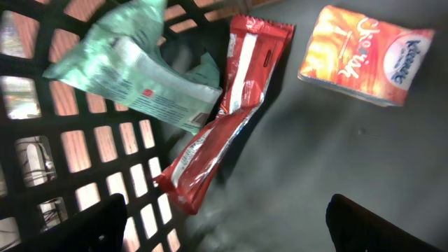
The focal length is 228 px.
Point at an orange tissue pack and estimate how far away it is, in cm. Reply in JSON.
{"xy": [367, 56], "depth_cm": 15.4}
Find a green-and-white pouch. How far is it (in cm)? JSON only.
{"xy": [140, 70], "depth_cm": 13.1}
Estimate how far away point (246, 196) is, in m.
0.216
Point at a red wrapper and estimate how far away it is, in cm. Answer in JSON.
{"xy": [224, 119], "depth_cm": 18.4}
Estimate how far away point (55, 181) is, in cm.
12.6
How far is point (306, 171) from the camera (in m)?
0.201
